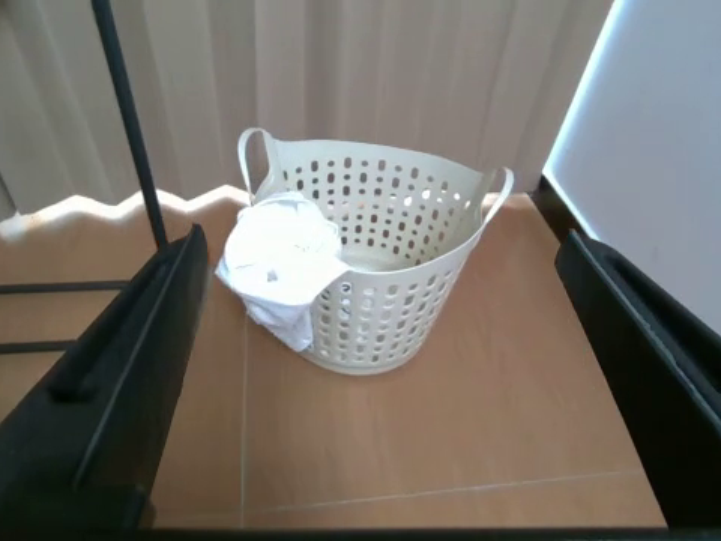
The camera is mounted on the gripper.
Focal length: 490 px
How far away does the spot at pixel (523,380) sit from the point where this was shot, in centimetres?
100.0
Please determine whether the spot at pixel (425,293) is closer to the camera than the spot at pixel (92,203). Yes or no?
Yes
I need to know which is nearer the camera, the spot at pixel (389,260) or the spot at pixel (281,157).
spot at pixel (281,157)
